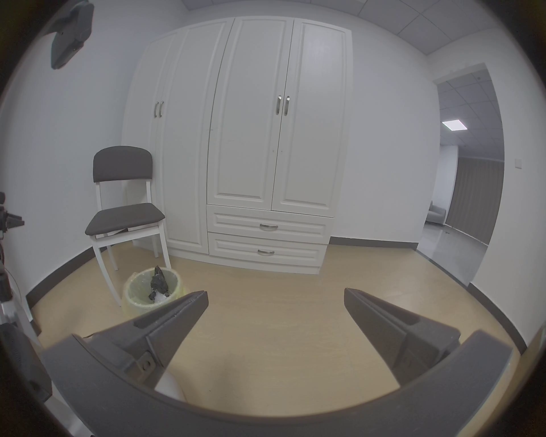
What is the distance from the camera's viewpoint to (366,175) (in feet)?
4.267

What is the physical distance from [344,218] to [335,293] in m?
0.847

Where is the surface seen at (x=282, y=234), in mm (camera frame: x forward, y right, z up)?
(910, 61, -93)

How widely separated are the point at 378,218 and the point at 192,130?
189.2 cm

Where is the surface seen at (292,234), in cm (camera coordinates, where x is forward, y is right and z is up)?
(91.0, 12.1, -9.3)

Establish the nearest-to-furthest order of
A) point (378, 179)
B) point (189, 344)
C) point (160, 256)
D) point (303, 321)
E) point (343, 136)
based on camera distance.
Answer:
point (189, 344) < point (303, 321) < point (343, 136) < point (160, 256) < point (378, 179)

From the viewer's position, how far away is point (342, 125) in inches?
27.88

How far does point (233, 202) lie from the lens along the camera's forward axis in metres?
0.860

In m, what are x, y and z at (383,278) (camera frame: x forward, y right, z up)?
(0.993, 0.919, -0.491)

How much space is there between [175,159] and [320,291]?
1.236m

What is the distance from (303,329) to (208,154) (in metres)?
1.053

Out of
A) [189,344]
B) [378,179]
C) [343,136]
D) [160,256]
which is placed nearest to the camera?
[189,344]

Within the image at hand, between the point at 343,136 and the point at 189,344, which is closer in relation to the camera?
the point at 189,344

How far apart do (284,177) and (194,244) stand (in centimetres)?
75.7

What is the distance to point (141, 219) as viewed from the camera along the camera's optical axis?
1.747 feet

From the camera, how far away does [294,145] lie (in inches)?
29.78

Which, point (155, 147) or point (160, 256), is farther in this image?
point (160, 256)

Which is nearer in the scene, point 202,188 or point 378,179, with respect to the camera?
point 202,188

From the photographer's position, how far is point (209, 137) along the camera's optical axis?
0.742 meters

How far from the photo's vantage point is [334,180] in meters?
0.810

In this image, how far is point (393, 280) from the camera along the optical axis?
967 mm

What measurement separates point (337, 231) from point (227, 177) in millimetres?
1238

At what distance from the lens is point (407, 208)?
1.398 meters
